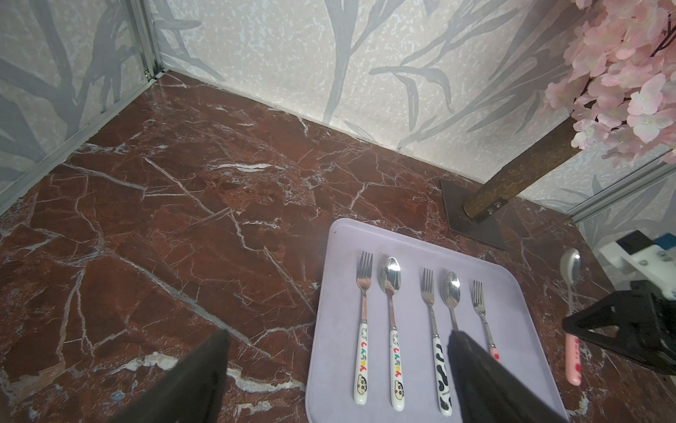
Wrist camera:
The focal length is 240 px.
With the gripper as reference, the spoon at column 390, row 274 sits to the right.
Measured against the claw, the fork at column 428, row 276 lies right.
The approach-axis offset between the TCP and the fork at column 428, row 276 is 9.8 inches.
Along where the gripper points, the separation between its tips and the spoon at column 390, row 274 is 8.7 inches.
